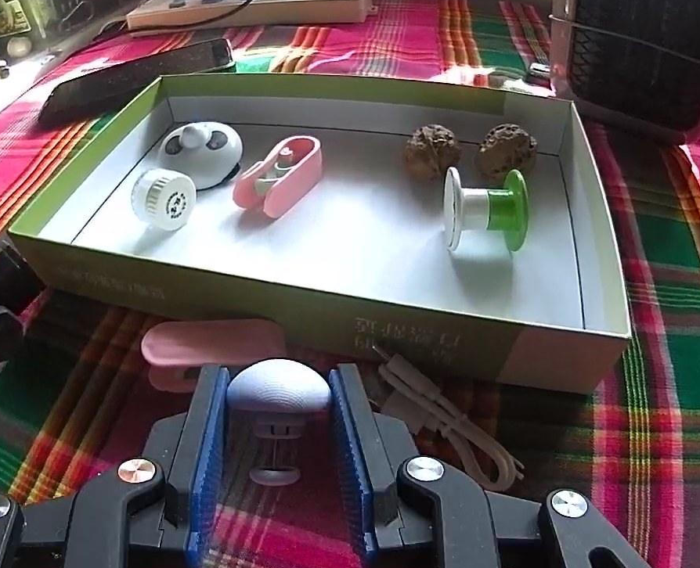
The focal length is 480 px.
foreground pick, pixel column 616, row 167 vs pixel column 507, row 77 = Pixel column 616, row 167.
foreground pick, pixel column 403, row 218 vs pixel column 200, row 471 = Pixel column 200, row 471.
foreground pick, pixel column 229, row 525 vs pixel column 594, row 541 = Pixel column 594, row 541.
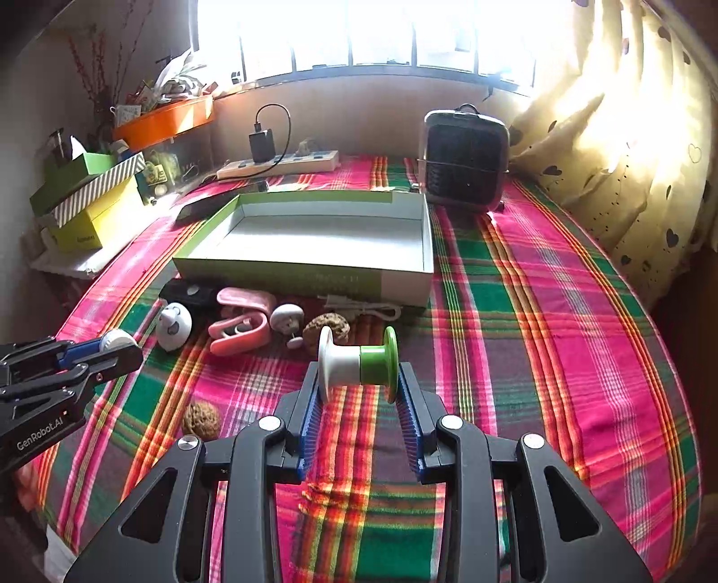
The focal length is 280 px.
foreground pick, pixel column 364, row 260 vs pixel column 548, row 424 = Pixel column 548, row 424.
foreground pick, pixel column 425, row 225 vs pixel column 199, row 366 = Pixel column 199, row 366.
foreground pick, pixel column 360, row 342 vs pixel column 142, row 177 = Pixel column 360, row 342.
